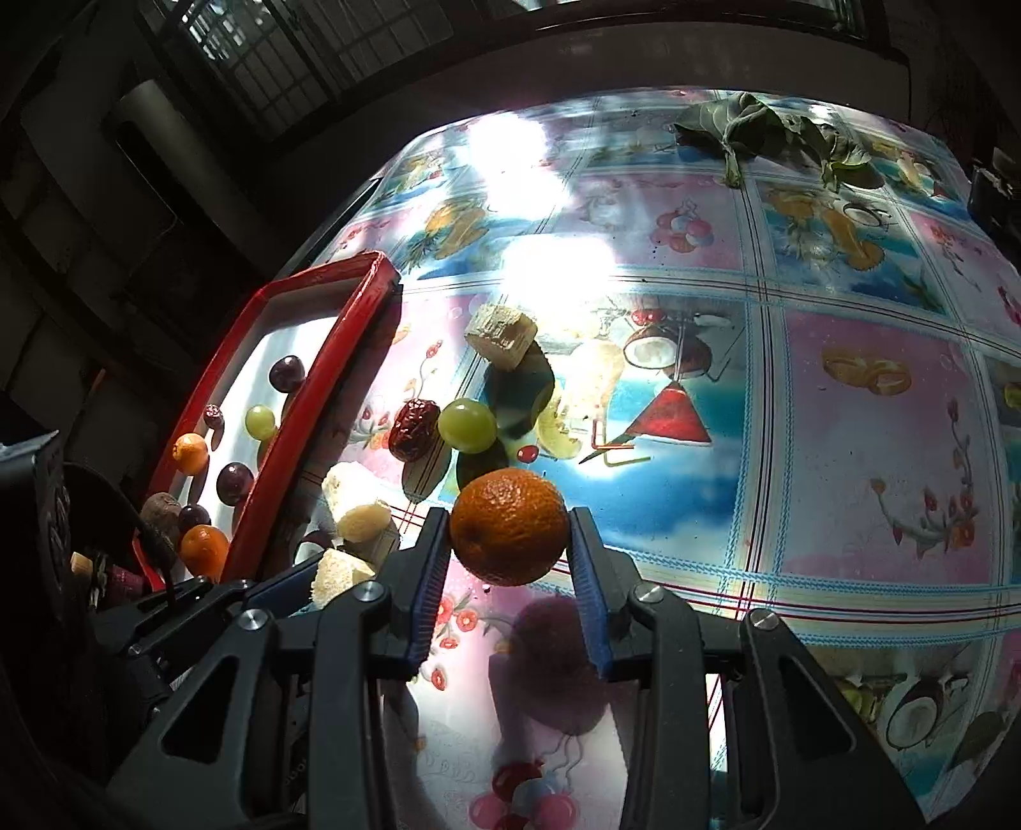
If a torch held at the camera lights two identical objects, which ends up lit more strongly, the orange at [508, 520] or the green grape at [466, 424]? the orange
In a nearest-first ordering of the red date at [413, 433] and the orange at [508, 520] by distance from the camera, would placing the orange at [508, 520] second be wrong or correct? wrong
